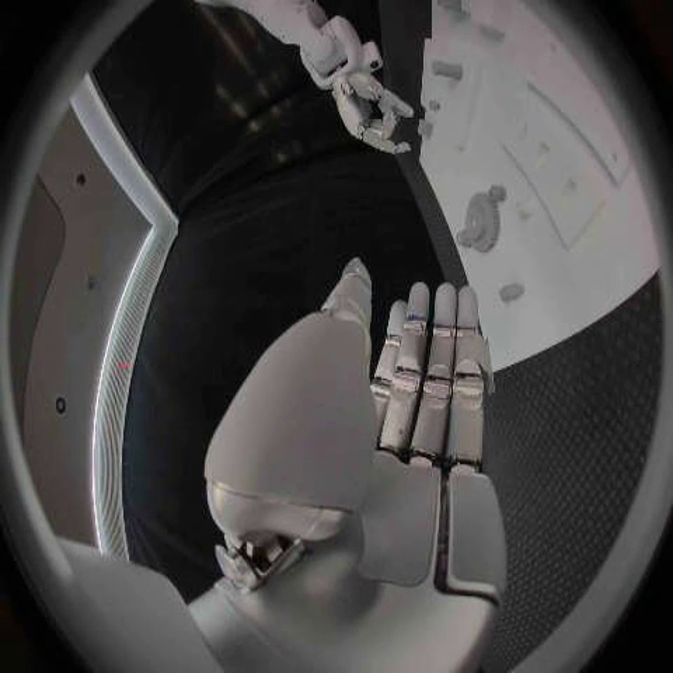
Depth order question: does the spot at pixel [222, 248] come after the spot at pixel [442, 177] going away from the camera? Write 1 for yes and 0 for no. -> 1
I'd like the distance from the camera to the spot at pixel [191, 505]. -> 54.4 cm.
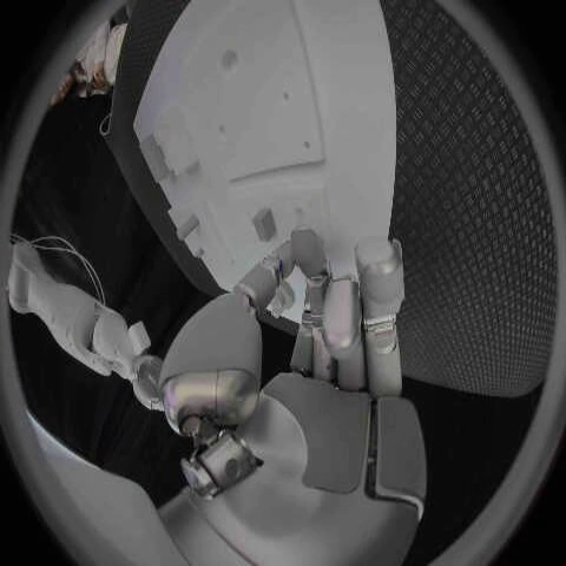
Depth order question: does the spot at pixel [251, 190] come after the spot at pixel [425, 262] going away from the camera? Write 1 for yes and 0 for no. -> 1
I'd like the distance from the camera to the spot at pixel [305, 190]. -> 11.5 cm.
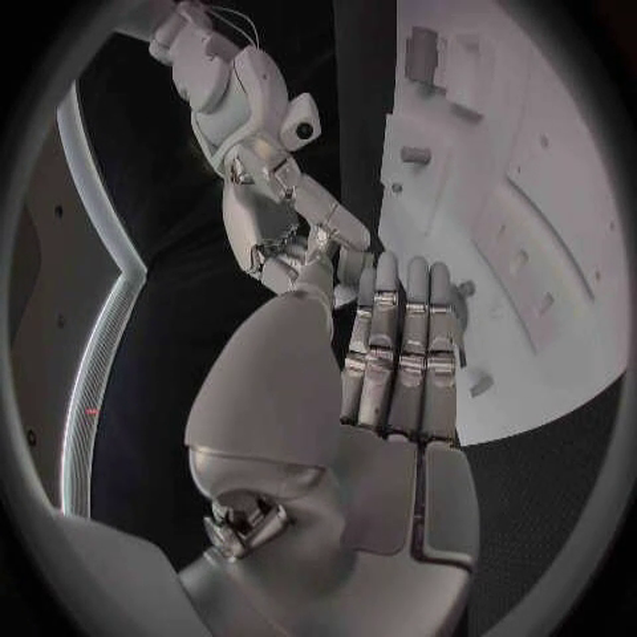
Depth order question: does the spot at pixel [477, 295] come after the spot at pixel [459, 283] going away from the camera? Write 1 for yes and 0 for no. -> 0
I'd like the distance from the camera to the spot at pixel [220, 238]. -> 117.2 cm.
